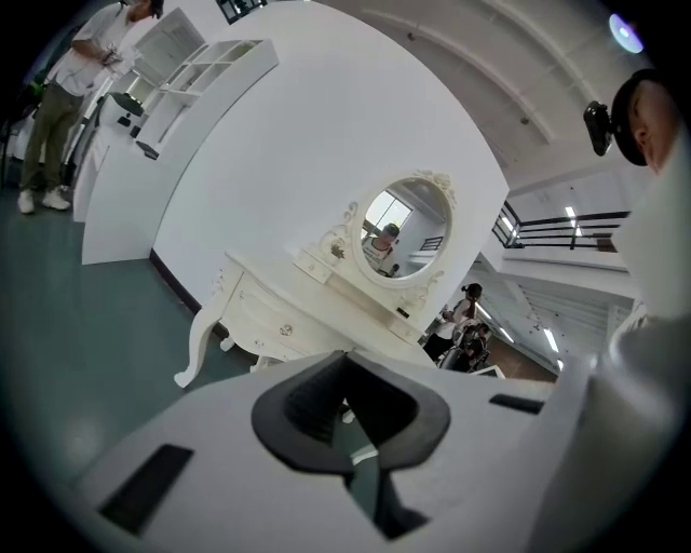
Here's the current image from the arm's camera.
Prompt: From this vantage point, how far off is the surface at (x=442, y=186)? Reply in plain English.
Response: 74.3 cm, roughly.

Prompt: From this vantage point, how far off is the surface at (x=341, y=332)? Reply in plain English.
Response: 44.4 cm, roughly.

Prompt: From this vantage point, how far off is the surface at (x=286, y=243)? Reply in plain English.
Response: 82.8 cm, roughly.

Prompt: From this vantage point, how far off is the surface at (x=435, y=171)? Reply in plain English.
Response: 75.0 cm, roughly.

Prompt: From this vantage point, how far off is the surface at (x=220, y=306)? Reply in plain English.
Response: 44.3 cm, roughly.

